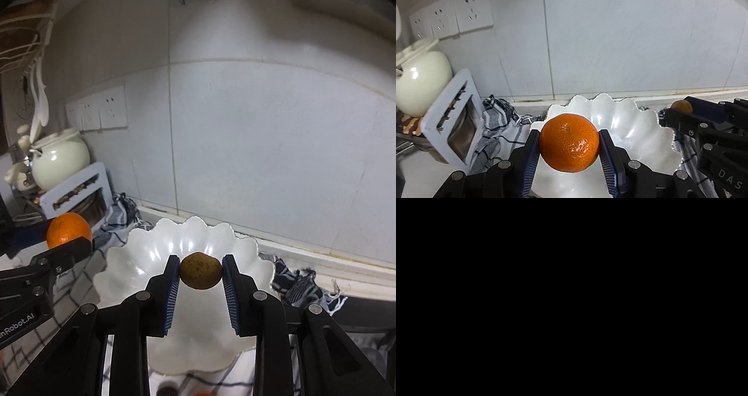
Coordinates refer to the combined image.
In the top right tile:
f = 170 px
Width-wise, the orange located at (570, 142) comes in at 0.040 m.
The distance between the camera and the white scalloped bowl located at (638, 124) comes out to 0.340 m.
